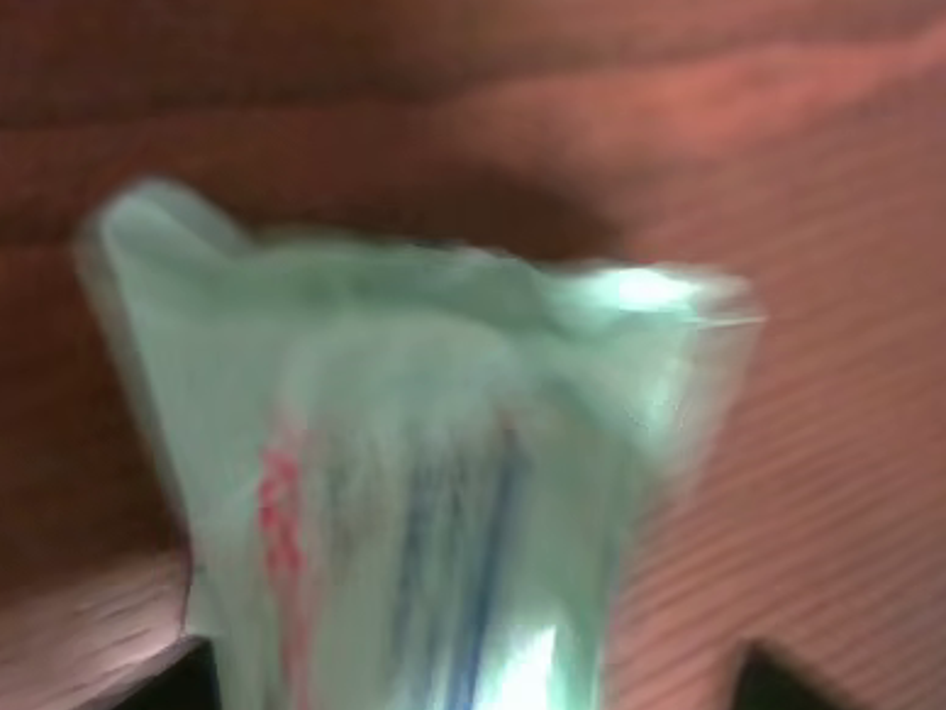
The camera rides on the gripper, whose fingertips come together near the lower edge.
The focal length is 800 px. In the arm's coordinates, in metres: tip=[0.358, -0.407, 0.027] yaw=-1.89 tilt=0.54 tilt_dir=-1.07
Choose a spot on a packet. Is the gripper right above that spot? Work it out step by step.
Packet: pixel (413, 450)
Spot straight below the gripper: (398, 614)
Error right in the image ≈ 0.002 m
Error up in the image ≈ 0.025 m
Image right, in the arm's axes = (cos(yaw), sin(yaw)) = (cos(-1.89), sin(-1.89)) = (-0.314, -0.949)
Image up, in the arm's axes = (-sin(yaw), cos(yaw)) = (0.949, -0.314)
Move = error right * image right + error up * image up = 0.002 * (-0.314, -0.949) + 0.025 * (0.949, -0.314) = (0.023, -0.010) m
Goal = tip + move = (0.358, -0.407) + (0.023, -0.010) = (0.381, -0.417) m
Distance to move = sqrt(0.023^2 + (-0.010)^2) = 0.025 m
Lined up (within 0.02 m)? 0.025 >= 0.02, so no
